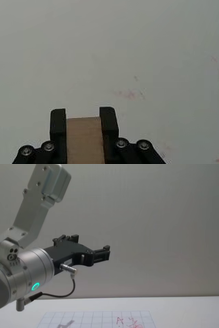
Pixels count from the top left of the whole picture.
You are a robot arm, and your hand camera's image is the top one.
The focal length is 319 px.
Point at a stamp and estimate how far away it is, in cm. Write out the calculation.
Location: (85, 149)
Edges: (67, 151), (103, 149)
Apparent size = √((103 - 67)² + (151 - 149)²) = 36 px
Physical size ≈ 1.7 cm
Distance from the camera = focal length × physical size / apparent size = 319 × 1.7 / 36 = 15.1 cm
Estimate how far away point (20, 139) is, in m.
0.23
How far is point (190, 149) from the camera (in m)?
0.24
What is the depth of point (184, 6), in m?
0.33
